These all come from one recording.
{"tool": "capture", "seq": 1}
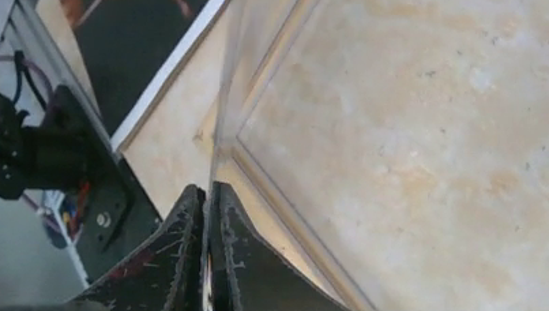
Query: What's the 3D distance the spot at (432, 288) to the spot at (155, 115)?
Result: 0.288 metres
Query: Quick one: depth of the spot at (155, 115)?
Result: 0.518 metres
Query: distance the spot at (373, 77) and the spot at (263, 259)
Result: 0.280 metres
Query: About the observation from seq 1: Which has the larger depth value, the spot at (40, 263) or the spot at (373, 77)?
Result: the spot at (40, 263)
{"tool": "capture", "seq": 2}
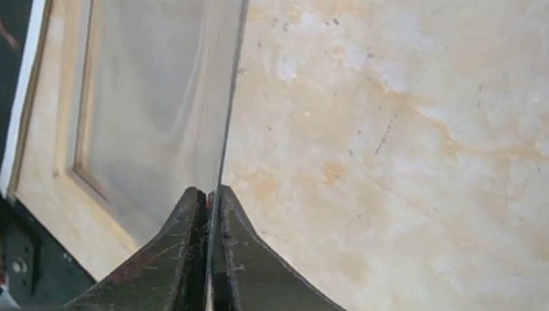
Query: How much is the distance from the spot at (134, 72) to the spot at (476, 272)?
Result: 0.225 metres
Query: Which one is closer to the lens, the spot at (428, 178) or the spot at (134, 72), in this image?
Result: the spot at (428, 178)
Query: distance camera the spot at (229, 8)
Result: 0.299 metres
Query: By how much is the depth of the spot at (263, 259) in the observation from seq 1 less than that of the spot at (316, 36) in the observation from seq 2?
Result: 0.175 metres
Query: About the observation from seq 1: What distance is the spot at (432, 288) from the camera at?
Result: 0.329 metres
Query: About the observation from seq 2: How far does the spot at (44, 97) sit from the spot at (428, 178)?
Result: 0.311 metres
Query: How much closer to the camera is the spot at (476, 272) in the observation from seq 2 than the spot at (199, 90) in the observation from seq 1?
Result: 0.221 metres
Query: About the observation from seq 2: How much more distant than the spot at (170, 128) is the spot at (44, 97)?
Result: 0.088 metres
